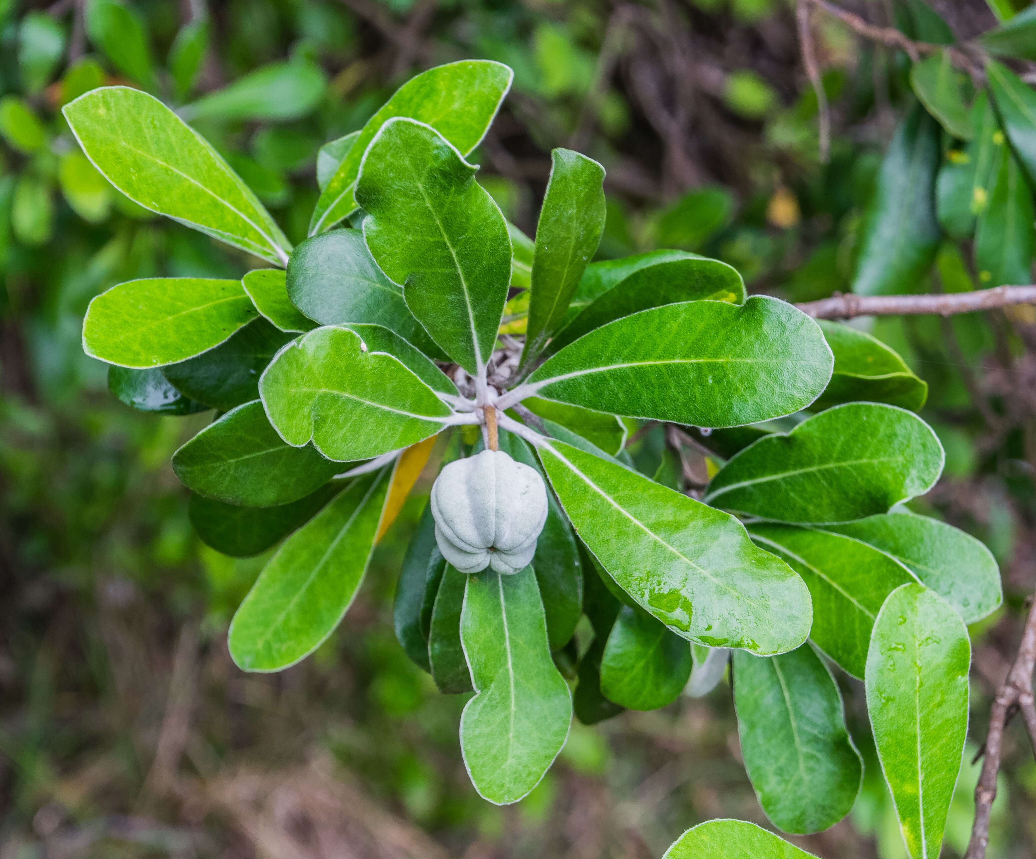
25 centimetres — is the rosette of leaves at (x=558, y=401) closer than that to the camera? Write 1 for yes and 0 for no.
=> 1
